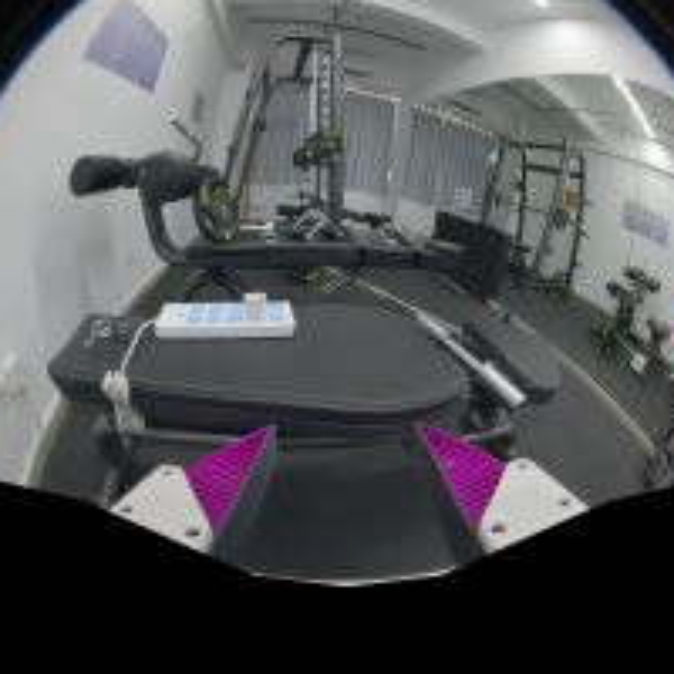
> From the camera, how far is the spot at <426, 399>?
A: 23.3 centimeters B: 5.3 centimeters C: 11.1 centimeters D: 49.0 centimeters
D: 49.0 centimeters
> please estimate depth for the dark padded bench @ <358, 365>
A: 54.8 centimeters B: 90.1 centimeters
A: 54.8 centimeters
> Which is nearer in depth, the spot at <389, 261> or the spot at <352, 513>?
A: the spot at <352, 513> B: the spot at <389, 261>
A: the spot at <352, 513>
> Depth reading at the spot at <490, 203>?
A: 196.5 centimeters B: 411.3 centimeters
B: 411.3 centimeters
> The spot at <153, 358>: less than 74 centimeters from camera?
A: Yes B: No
A: Yes
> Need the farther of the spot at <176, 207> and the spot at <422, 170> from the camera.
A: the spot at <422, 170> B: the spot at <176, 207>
A: the spot at <422, 170>
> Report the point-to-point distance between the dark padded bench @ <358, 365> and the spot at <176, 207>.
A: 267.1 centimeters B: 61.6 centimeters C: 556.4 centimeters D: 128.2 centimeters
A: 267.1 centimeters
